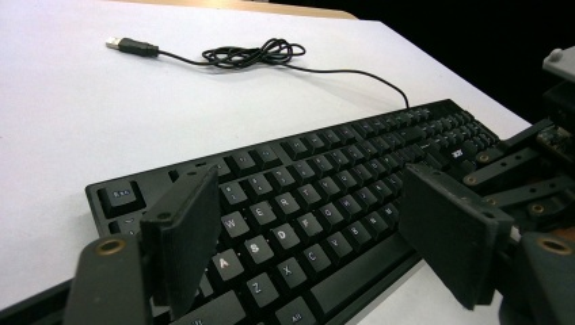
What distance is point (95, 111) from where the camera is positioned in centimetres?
21.8

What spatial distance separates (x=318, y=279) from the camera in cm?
16.5

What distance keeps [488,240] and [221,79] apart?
281 mm

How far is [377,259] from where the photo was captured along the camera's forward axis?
18.2cm

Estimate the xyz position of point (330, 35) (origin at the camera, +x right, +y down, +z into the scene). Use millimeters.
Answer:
(71, -211, 488)

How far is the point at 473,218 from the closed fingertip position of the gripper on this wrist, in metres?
0.057

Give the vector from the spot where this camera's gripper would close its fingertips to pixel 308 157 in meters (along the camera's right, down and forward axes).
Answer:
(0.007, -0.011, 0.114)

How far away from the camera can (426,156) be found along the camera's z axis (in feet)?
0.923

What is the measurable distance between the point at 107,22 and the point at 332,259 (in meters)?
0.328

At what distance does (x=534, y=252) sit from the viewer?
0.191 feet

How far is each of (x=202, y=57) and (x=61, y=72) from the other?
0.129 meters

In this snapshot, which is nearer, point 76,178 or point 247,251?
point 247,251

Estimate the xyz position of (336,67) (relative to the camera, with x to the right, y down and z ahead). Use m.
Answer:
(0.068, -0.133, 0.407)

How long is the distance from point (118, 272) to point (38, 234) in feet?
0.444

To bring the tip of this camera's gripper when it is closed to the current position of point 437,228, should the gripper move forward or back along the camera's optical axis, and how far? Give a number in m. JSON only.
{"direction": "back", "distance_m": 0.031}

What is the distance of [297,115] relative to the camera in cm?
29.7

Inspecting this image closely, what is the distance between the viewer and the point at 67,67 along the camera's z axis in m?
0.242

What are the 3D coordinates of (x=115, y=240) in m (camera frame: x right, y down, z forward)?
(-0.039, 0.017, 0.066)

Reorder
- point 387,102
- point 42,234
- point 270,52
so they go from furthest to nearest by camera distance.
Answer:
1. point 387,102
2. point 270,52
3. point 42,234

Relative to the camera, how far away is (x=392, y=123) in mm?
297

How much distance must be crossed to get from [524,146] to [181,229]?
22.7 centimetres

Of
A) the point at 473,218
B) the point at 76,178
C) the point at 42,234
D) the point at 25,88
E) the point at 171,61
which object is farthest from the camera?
the point at 171,61

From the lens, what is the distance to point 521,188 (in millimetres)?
181

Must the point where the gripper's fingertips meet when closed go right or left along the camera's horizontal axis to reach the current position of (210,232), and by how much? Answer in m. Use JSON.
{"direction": "left", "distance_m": 0.034}

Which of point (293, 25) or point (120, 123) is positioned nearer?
point (120, 123)

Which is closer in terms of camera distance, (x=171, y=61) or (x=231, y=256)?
(x=231, y=256)

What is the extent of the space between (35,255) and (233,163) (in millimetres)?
112
